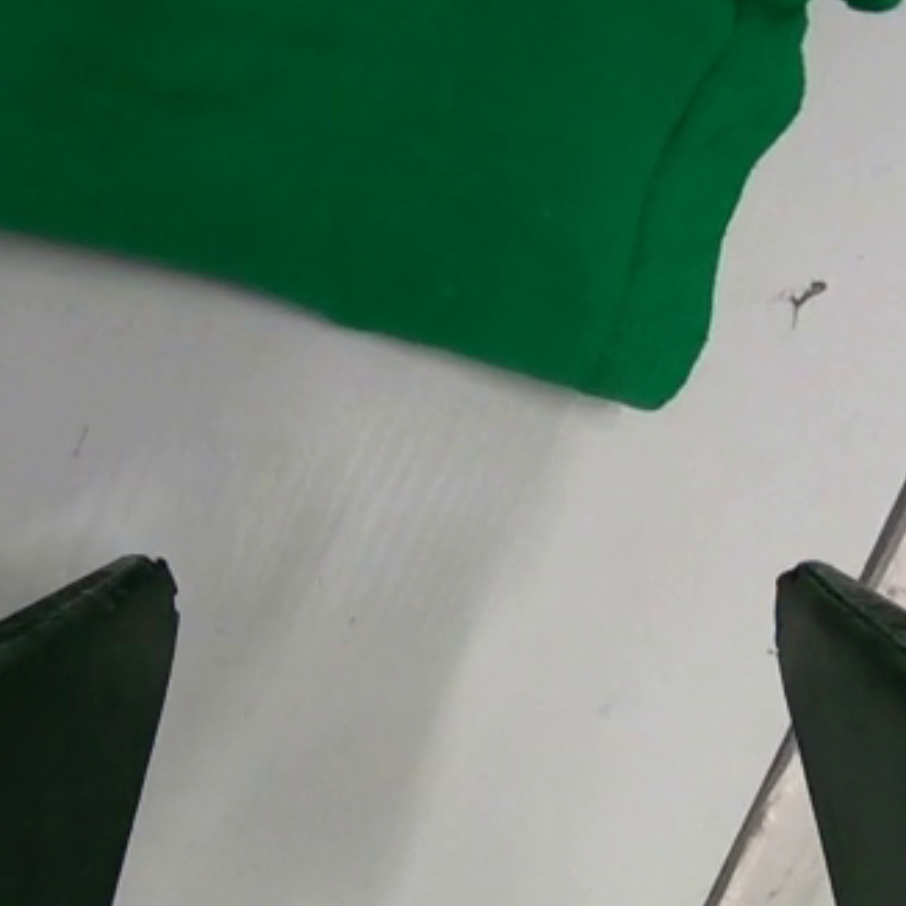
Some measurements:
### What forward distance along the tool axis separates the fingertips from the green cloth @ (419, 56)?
Around 75 millimeters

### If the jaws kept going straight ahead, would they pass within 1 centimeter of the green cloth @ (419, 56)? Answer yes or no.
No

